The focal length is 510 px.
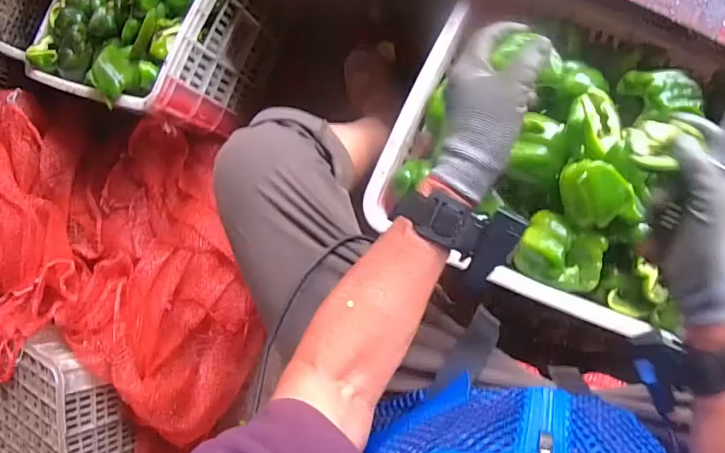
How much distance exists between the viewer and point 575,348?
0.760 meters

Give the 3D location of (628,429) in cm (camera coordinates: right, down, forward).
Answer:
(16.4, 13.3, 27.1)

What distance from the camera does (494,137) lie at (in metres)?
0.367

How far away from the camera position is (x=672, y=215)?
32.1cm

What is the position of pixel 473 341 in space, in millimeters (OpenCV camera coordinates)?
(101, 106, 449)

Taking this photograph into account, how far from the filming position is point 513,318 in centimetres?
79.1

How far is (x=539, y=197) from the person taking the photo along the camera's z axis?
58.6cm

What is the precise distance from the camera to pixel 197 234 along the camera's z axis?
0.931m

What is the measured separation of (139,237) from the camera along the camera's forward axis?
0.963 metres

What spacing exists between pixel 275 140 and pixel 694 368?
44.7 centimetres

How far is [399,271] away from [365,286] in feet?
0.091

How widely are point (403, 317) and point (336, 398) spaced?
0.082m

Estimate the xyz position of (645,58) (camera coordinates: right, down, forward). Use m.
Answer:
(0.328, -0.215, 0.521)

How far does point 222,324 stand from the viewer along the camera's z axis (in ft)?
2.970

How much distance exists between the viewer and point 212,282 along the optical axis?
0.915 metres
